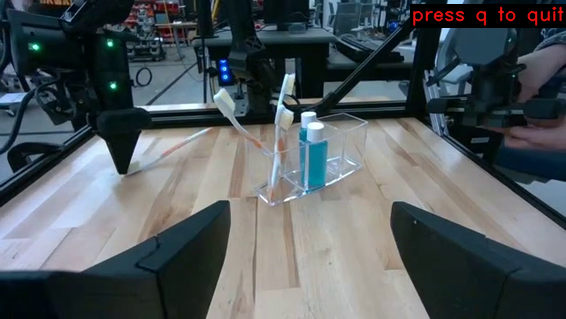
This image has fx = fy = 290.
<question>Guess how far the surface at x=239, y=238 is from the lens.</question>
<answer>about 33.2 centimeters</answer>
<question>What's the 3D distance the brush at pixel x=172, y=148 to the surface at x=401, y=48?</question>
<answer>about 78.7 centimeters</answer>
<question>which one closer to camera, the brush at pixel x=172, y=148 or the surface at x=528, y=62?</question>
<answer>the surface at x=528, y=62</answer>
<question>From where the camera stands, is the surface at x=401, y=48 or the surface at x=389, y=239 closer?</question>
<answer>the surface at x=389, y=239</answer>
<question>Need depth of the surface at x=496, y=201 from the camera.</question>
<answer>about 38.3 centimeters</answer>
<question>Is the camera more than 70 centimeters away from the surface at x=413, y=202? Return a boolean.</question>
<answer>false</answer>
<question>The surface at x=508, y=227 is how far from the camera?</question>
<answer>about 33.9 centimeters</answer>
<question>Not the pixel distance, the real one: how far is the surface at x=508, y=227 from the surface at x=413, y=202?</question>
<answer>about 10.8 centimeters</answer>
